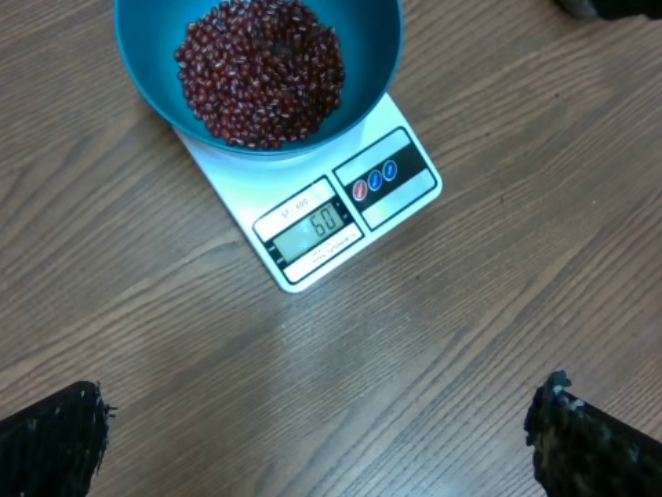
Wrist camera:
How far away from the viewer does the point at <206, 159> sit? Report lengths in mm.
About 322 mm.
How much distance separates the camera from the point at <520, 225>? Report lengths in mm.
Estimated at 377 mm.
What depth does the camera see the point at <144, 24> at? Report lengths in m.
I'd say 0.272 m.
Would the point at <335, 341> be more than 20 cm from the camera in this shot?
Yep
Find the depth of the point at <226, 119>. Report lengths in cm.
Around 30.2 cm.
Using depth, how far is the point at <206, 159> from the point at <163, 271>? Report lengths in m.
About 0.089 m apart.
